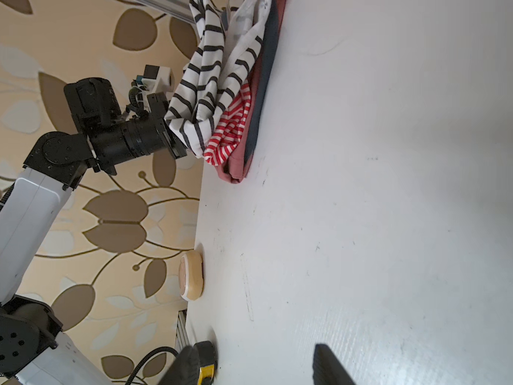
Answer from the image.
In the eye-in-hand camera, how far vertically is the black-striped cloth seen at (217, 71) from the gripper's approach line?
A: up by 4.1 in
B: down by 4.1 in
A: up by 4.1 in
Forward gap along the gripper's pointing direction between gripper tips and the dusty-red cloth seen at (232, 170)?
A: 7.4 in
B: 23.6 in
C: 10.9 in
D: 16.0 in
C: 10.9 in
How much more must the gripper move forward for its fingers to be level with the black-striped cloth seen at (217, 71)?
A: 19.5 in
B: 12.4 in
B: 12.4 in
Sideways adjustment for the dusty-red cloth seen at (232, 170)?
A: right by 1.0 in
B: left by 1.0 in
B: left by 1.0 in
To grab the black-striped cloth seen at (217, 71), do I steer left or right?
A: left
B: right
A: left
